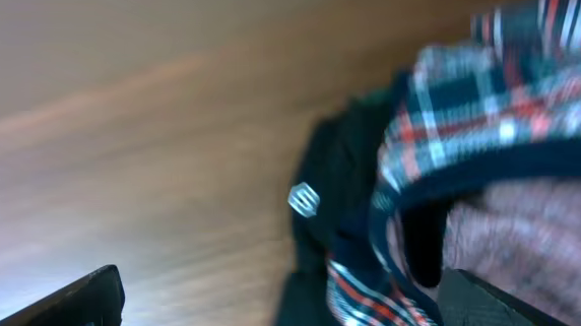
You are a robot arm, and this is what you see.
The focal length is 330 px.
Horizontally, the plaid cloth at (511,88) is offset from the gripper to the right.
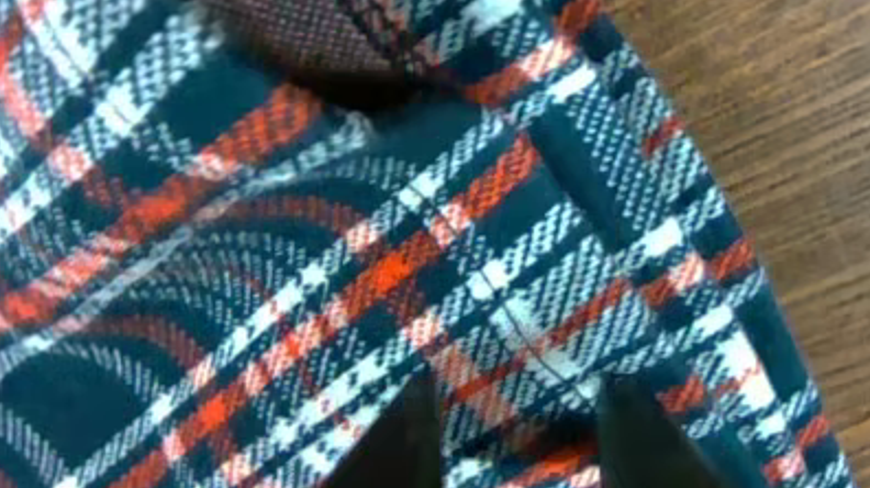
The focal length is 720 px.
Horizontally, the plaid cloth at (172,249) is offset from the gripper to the left.
